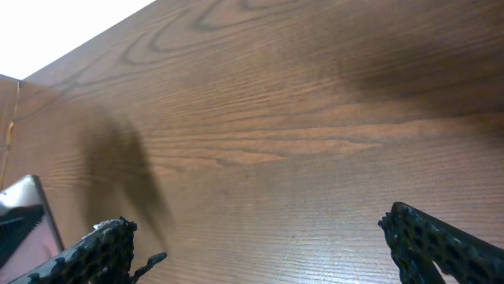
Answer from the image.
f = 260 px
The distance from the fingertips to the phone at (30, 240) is 33.4 centimetres.
